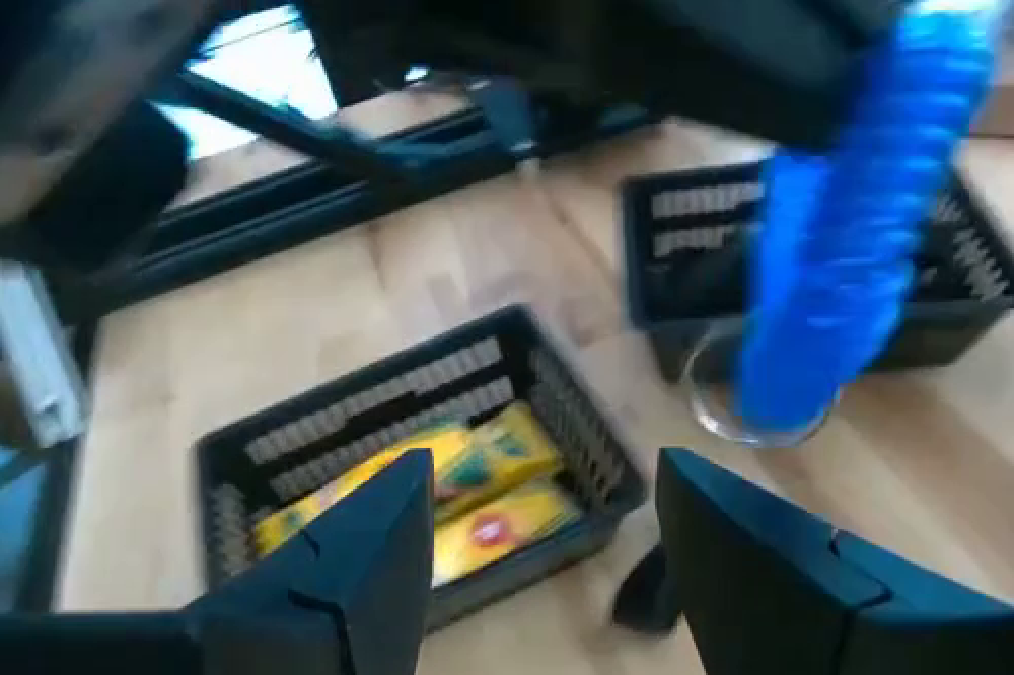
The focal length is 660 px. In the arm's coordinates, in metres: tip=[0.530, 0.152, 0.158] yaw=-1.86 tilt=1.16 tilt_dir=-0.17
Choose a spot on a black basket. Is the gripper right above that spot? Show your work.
Black basket: at (568, 434)
Spot straight below the gripper: below the picture
Gap right in the picture ≈ -0.015 m
Gap up in the picture ≈ 0.108 m
Picture right, in the arm's axes = (cos(yaw), sin(yaw)) = (cos(-1.86), sin(-1.86)) = (-0.285, -0.958)
Picture up, in the arm's axes = (-sin(yaw), cos(yaw)) = (0.958, -0.285)
Move = gap right · picture right + gap up · picture up = -0.015 · (-0.285, -0.958) + 0.108 · (0.958, -0.285) = (0.108, -0.016) m
Target = tip + move = (0.530, 0.152) + (0.108, -0.016) = (0.638, 0.136) m
Distance to move = √(0.108² + (-0.016)²) = 0.109 m
Lined up (within 0.02 m)? 0.109 ≥ 0.02, so no
